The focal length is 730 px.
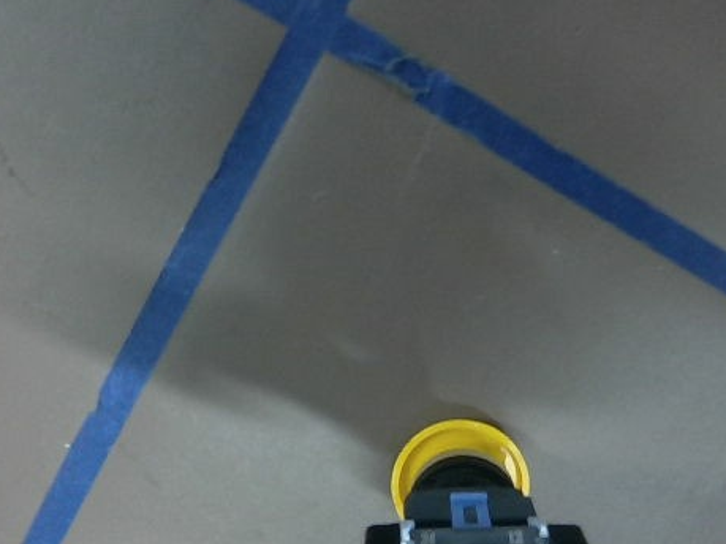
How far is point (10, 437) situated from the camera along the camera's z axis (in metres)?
0.21

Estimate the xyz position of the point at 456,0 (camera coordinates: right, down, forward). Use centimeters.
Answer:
(2.4, -6.8, 18.7)

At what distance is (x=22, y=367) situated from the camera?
0.679ft

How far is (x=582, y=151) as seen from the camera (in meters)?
0.19

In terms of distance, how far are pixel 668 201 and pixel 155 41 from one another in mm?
140

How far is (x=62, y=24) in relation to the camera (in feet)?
0.62

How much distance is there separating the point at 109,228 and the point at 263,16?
68 millimetres

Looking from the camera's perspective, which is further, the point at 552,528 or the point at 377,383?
the point at 377,383

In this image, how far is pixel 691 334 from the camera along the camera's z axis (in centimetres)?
20.3

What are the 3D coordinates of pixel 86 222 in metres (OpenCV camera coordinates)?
(-0.072, -0.013, 0.199)

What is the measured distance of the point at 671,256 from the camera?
0.650 feet

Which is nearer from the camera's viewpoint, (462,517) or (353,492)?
(462,517)

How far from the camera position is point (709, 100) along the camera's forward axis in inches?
7.50

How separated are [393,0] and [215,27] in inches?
1.76

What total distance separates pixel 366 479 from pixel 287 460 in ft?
0.08

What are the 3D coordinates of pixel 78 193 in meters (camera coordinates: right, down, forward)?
(-0.074, -0.020, 0.198)

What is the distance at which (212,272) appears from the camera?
7.93 inches

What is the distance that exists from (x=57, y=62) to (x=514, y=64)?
0.12 metres

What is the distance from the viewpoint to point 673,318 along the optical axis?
0.662ft

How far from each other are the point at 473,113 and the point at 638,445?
0.353 feet

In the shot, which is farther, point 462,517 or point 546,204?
point 546,204
